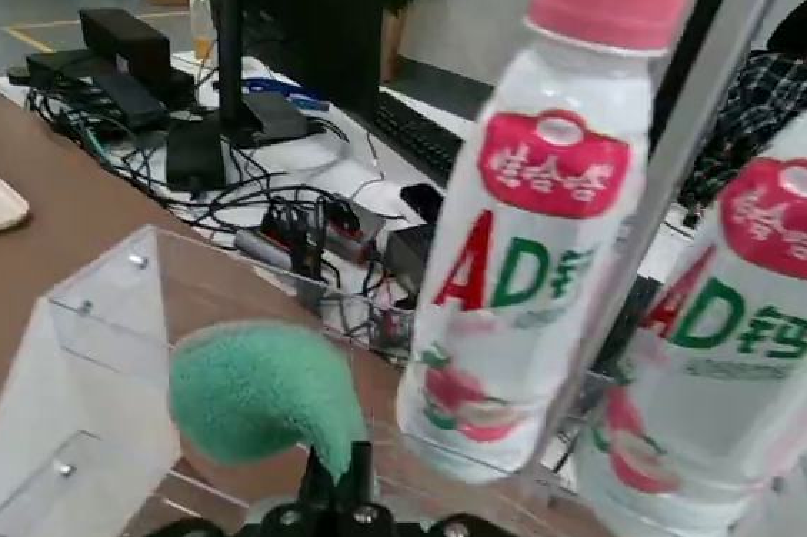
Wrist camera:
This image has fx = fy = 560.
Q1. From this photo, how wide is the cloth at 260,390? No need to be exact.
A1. 5 cm

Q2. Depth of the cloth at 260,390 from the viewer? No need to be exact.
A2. 15 cm

